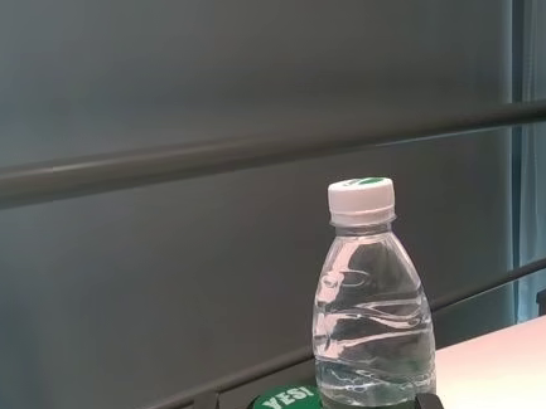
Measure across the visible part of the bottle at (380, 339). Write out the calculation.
True size ≈ 6.1 cm
Edge pixels: (313, 342), (434, 338)
Apparent size = √((434 - 313)² + (342 - 338)²) = 121 px
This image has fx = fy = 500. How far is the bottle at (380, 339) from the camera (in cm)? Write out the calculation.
Depth = focal length × true size / apparent size = 500 × 6.1 / 121 = 25.2 cm
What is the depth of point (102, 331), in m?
0.852
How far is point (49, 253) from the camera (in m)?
0.785
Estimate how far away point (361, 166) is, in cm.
104.3
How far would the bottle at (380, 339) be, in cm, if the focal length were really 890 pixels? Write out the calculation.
Depth = focal length × true size / apparent size = 890 × 6.1 / 121 = 44.9 cm
